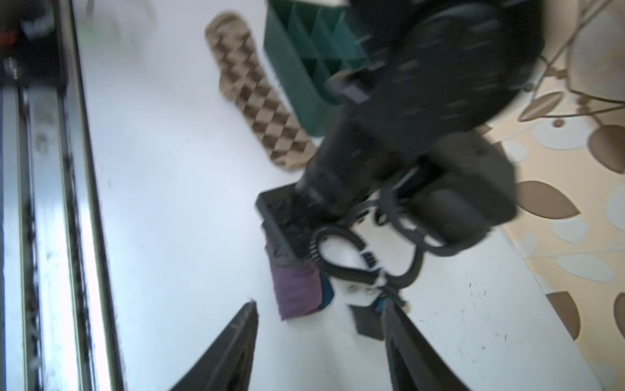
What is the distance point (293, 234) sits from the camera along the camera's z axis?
183 millimetres

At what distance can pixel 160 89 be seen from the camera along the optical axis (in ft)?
1.074

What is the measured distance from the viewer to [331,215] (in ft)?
0.580

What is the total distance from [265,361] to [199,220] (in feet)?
0.560

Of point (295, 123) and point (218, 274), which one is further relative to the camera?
point (295, 123)

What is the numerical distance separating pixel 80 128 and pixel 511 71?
1.325 ft

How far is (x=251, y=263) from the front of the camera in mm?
276

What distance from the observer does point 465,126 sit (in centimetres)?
9.3

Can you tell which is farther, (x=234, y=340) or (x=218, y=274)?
(x=218, y=274)

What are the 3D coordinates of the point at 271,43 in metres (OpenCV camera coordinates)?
(-0.090, -0.253, 0.403)

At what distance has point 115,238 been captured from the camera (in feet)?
0.774

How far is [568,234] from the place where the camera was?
0.463 metres

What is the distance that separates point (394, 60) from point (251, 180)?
27.0 centimetres

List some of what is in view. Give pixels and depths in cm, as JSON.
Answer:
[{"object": "green divided tray", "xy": [286, 57], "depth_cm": 35.7}, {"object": "tan argyle sock", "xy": [260, 101], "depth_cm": 38.3}]

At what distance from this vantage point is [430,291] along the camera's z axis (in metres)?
0.365

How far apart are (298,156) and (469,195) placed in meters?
0.263

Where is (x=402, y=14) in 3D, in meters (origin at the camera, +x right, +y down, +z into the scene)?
(0.030, -0.061, 0.081)

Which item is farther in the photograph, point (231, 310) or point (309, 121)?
point (309, 121)
